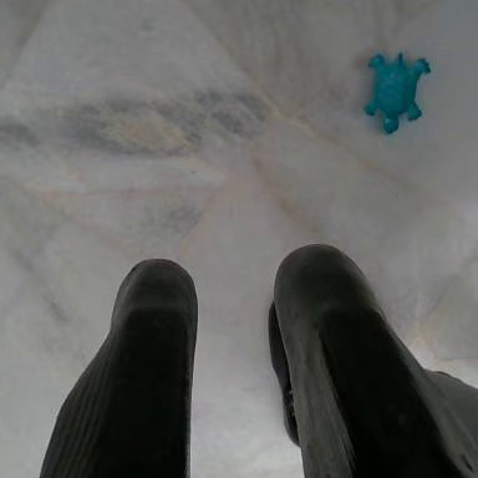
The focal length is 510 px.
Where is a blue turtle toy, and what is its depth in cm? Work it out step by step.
Position in the image: (396, 80)
Edges: (394, 131), (400, 53)
Apparent size = √((400 − 394)² + (131 − 53)²) = 78 px
Physical size ≈ 9.0 cm
Distance from the camera = focal length × physical size / apparent size = 510 × 9.0 / 78 = 58.8 cm
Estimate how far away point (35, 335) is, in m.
0.670
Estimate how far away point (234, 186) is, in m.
0.634
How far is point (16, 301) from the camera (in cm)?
67.0
